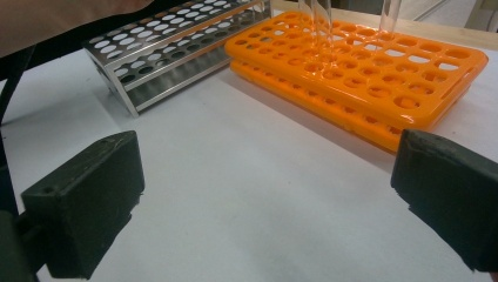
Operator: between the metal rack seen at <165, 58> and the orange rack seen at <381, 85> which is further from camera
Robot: metal rack
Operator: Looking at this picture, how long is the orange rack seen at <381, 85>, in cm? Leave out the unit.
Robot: 22.3
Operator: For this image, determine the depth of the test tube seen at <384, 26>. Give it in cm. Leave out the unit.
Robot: 26.1
